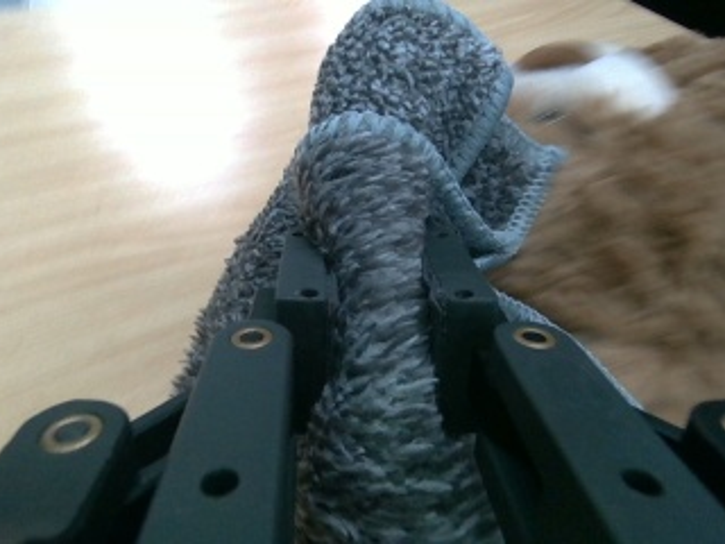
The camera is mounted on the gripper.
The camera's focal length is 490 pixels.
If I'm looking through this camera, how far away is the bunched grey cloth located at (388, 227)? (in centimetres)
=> 10
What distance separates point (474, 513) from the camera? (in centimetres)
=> 8
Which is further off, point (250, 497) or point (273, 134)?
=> point (273, 134)
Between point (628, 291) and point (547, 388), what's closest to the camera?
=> point (547, 388)
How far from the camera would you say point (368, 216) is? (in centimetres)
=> 10
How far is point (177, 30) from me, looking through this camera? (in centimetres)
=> 36
